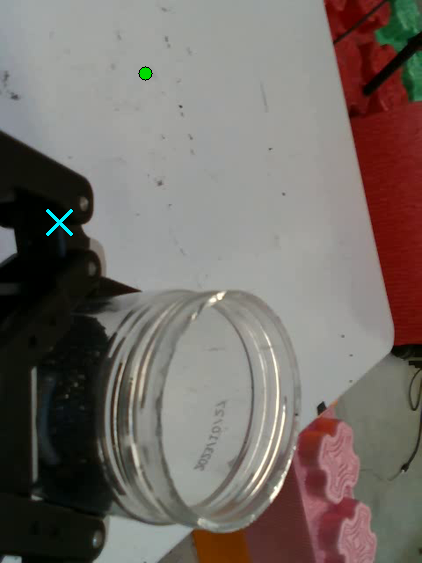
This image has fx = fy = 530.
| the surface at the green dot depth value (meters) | 0.39 |
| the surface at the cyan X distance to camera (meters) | 0.14 |
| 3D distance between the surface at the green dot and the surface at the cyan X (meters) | 0.29 |
